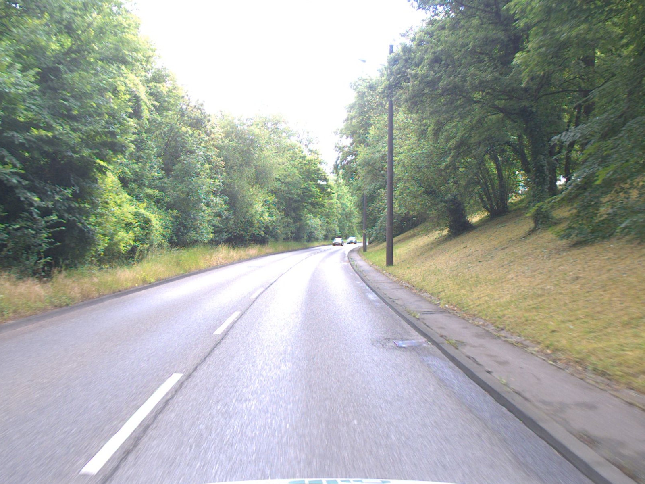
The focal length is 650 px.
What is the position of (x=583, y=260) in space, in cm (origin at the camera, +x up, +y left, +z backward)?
(-34, -516, -1300)

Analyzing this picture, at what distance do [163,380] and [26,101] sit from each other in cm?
775

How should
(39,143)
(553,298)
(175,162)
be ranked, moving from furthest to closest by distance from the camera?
(175,162) > (39,143) > (553,298)

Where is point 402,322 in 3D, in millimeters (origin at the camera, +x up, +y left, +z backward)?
(-1416, -1483, -12121)

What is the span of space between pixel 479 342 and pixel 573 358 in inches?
61.9

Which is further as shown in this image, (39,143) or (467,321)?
(39,143)

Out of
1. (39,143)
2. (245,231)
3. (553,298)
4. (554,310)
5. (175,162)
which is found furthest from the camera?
(245,231)

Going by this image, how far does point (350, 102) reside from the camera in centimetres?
6902

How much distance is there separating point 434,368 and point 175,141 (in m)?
25.6

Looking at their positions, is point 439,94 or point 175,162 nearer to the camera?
point 439,94

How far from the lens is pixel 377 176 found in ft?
181

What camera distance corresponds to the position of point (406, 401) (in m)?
6.21

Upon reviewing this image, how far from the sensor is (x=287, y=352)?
882cm

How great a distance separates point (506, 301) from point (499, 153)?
18.6 meters

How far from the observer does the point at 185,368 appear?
7.59 metres

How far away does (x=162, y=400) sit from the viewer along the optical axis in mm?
6120

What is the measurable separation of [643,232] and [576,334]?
4.99 meters

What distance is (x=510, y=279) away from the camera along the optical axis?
554 inches

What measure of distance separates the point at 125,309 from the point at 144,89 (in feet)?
53.7

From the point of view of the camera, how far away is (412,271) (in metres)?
23.2

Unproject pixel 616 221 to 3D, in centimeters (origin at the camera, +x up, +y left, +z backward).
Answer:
(41, -605, -1356)

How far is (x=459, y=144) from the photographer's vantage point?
2921 cm

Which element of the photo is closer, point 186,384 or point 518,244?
point 186,384
